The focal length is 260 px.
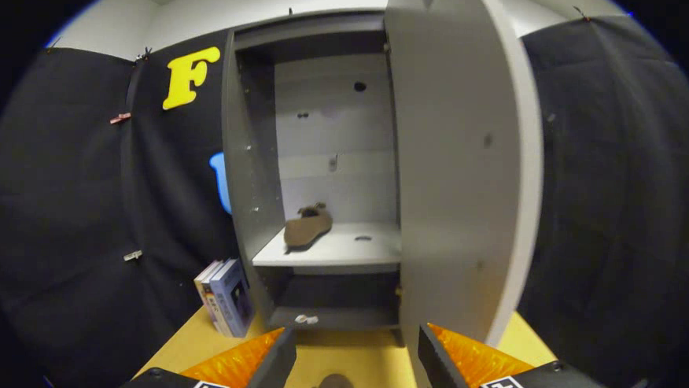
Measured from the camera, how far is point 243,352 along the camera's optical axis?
10.0 centimetres

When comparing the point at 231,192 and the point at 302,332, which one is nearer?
the point at 231,192

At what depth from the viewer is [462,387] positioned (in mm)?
63

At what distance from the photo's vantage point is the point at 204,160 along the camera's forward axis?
2.805 feet

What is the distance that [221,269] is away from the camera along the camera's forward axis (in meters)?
0.626

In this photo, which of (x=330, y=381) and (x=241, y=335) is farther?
(x=241, y=335)

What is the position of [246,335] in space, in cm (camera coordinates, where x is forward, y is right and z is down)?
(62.6, -30.6, 47.7)

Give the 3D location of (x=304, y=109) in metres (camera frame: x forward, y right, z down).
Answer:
(0.723, -0.119, -0.291)

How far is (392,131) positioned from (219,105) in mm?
640

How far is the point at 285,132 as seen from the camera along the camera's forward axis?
0.737 metres

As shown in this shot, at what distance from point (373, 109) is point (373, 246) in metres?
0.445

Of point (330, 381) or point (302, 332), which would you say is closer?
point (330, 381)

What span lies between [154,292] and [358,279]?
917mm

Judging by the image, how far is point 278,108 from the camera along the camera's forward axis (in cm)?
72.4

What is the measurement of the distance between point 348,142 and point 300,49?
335 millimetres

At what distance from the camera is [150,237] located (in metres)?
0.827

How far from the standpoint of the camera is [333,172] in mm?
749
